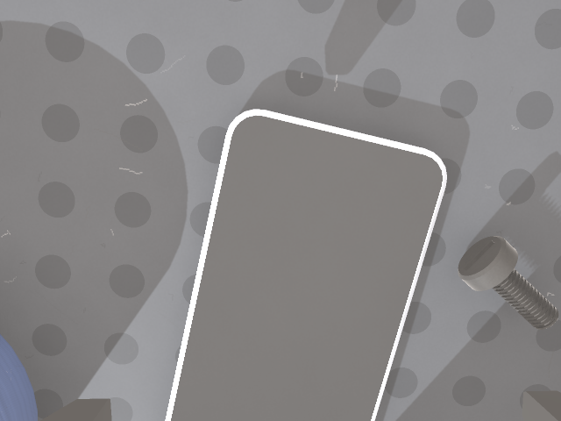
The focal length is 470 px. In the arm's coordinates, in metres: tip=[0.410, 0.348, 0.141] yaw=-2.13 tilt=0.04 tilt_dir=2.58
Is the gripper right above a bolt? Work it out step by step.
Bolt: at (496, 272)
Where the gripper would land: (306, 333)
Error right in the image ≈ 0.058 m
Error up in the image ≈ 0.024 m
Image right, in the arm's axes = (cos(yaw), sin(yaw)) = (cos(-2.13), sin(-2.13)) = (-0.531, -0.848)
Image up, in the arm's axes = (-sin(yaw), cos(yaw)) = (0.848, -0.531)
Move = error right × image right + error up × image up = 0.058 × (-0.531, -0.848) + 0.024 × (0.848, -0.531) = (-0.010, -0.062) m
Target = tip + move = (0.410, 0.348) + (-0.010, -0.062) = (0.400, 0.286) m
Distance to move = √((-0.010)² + (-0.062)²) = 0.063 m
Lined up (within 0.02 m)? 0.063 ≥ 0.02, so no
